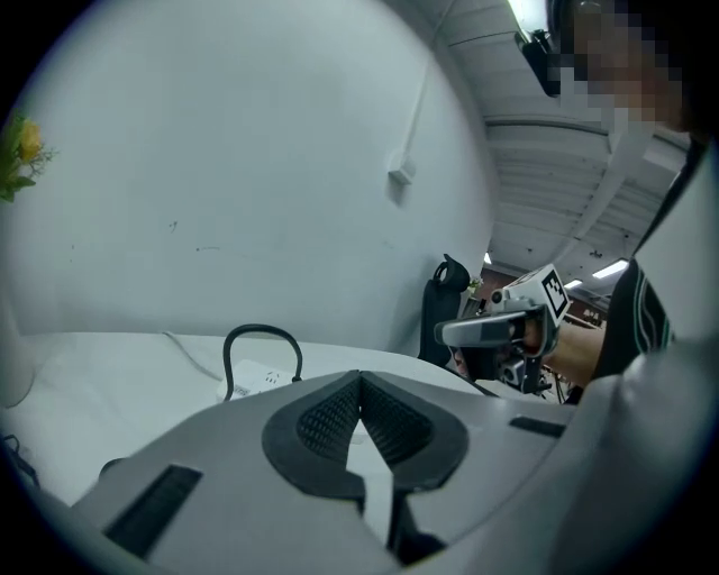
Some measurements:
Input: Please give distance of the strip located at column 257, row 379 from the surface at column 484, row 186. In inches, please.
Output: 77.3 inches
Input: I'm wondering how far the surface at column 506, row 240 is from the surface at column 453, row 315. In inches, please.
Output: 139.2 inches
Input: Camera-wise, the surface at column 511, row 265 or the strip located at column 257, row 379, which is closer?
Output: The strip located at column 257, row 379
